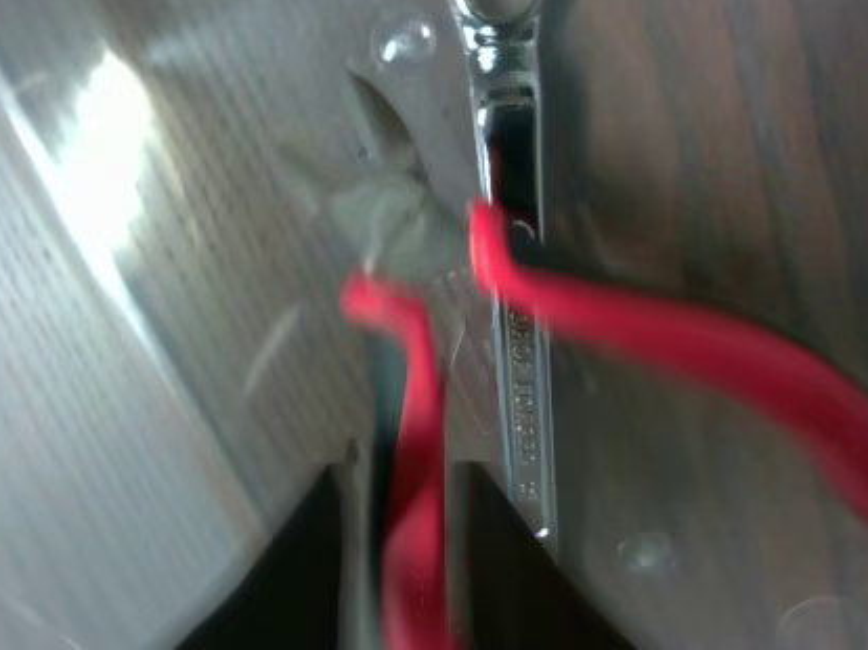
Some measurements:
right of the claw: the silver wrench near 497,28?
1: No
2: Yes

2: Yes

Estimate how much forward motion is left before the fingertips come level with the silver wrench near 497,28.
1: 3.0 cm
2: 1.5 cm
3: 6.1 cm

3: 6.1 cm

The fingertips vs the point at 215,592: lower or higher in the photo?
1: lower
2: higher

2: higher

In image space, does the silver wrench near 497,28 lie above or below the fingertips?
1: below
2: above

2: above

